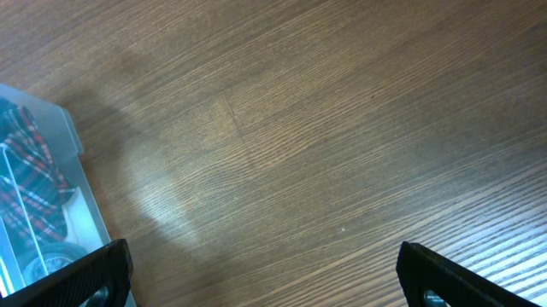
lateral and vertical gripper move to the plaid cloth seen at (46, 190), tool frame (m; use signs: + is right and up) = (-0.23, -0.08)
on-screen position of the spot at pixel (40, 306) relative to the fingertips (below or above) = below
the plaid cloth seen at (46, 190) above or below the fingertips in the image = above
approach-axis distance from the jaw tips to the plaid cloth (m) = 0.16
